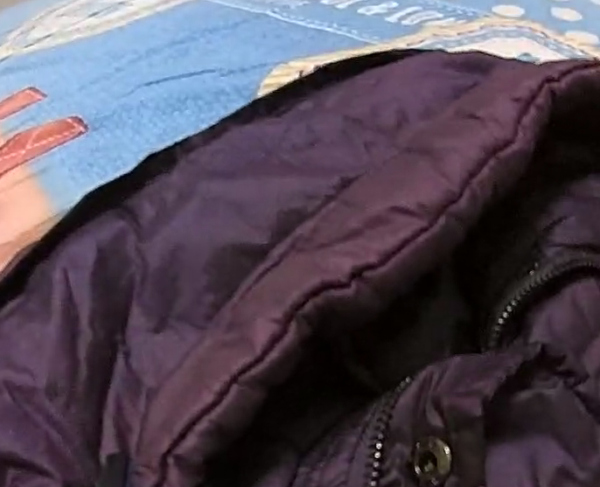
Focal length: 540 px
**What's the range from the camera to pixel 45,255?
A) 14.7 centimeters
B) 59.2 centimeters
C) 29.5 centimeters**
A) 14.7 centimeters

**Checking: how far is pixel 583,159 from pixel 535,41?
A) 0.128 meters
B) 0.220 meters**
B) 0.220 meters

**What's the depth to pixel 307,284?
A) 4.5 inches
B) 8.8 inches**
A) 4.5 inches

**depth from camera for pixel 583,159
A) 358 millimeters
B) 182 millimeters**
B) 182 millimeters

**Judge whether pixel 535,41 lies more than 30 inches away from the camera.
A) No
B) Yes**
A) No

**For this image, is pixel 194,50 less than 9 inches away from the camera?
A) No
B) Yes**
A) No

